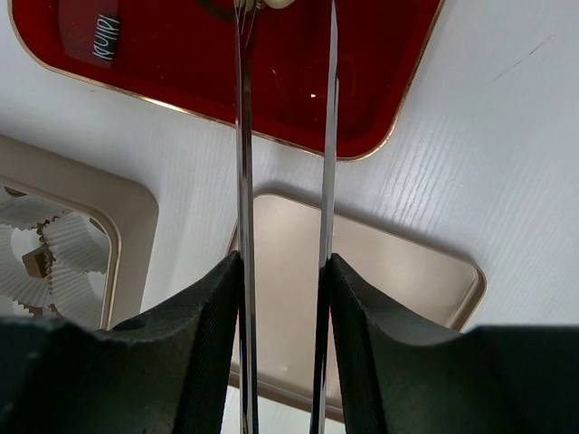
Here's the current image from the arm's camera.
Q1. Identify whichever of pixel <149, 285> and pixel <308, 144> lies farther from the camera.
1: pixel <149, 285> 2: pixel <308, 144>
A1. 1: pixel <149, 285>

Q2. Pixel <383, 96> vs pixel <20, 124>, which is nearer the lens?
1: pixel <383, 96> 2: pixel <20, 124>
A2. 1: pixel <383, 96>

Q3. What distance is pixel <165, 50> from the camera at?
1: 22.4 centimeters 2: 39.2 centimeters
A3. 1: 22.4 centimeters

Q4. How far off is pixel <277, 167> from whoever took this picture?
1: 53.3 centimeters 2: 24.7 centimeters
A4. 2: 24.7 centimeters

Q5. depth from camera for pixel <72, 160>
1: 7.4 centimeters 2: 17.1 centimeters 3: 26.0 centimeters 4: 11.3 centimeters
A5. 3: 26.0 centimeters

